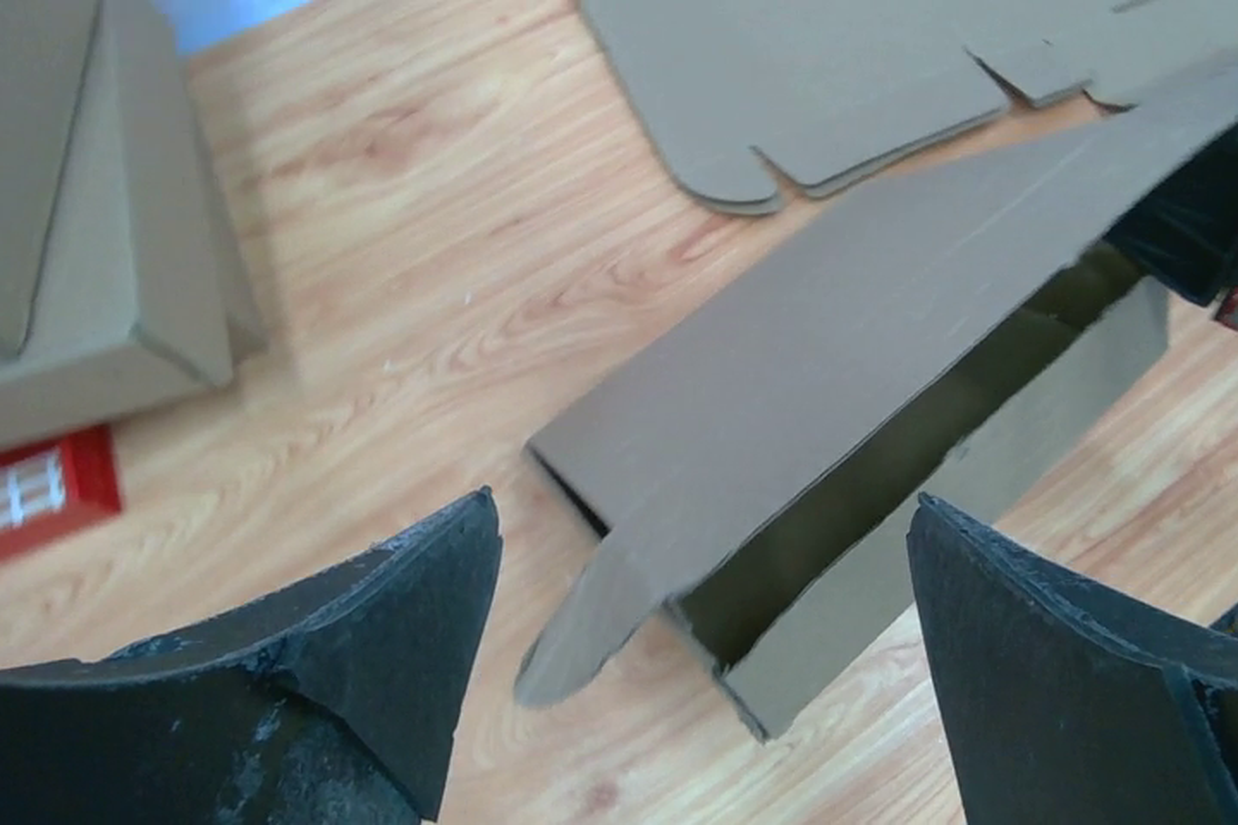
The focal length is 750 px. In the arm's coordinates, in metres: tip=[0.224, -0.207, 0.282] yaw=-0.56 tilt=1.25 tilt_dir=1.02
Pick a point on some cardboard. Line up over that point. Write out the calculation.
Cardboard: pixel (12, 116)
Going straight down, the gripper lands at: (717, 629)
Gap right in the image ~ -0.315 m
Gap up in the image ~ 0.203 m
Image right, in the arm's axes = (cos(yaw), sin(yaw)) = (cos(-0.56), sin(-0.56)) = (0.847, -0.531)
Image up, in the arm's axes = (-sin(yaw), cos(yaw)) = (0.531, 0.847)
Move = gap right * image right + gap up * image up = -0.315 * (0.847, -0.531) + 0.203 * (0.531, 0.847) = (-0.159, 0.339) m
New position = tip + move = (0.224, -0.207) + (-0.159, 0.339) = (0.065, 0.132) m
Length of the move = sqrt((-0.159)**2 + 0.339**2) = 0.374 m
Lined up to begin with (within 0.02 m)? 0.374 >= 0.02, so no
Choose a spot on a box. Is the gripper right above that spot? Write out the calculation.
Box: pixel (128, 351)
Going straight down, the gripper lands at: (717, 629)
Gap right in the image ~ -0.266 m
Gap up in the image ~ 0.107 m
Image right, in the arm's axes = (cos(yaw), sin(yaw)) = (cos(-0.56), sin(-0.56)) = (0.847, -0.531)
Image up, in the arm's axes = (-sin(yaw), cos(yaw)) = (0.531, 0.847)
Move = gap right * image right + gap up * image up = -0.266 * (0.847, -0.531) + 0.107 * (0.531, 0.847) = (-0.168, 0.232) m
New position = tip + move = (0.224, -0.207) + (-0.168, 0.232) = (0.056, 0.025) m
Length of the move = sqrt((-0.168)**2 + 0.232**2) = 0.286 m
Lined up (within 0.02 m)? 0.286 >= 0.02, so no
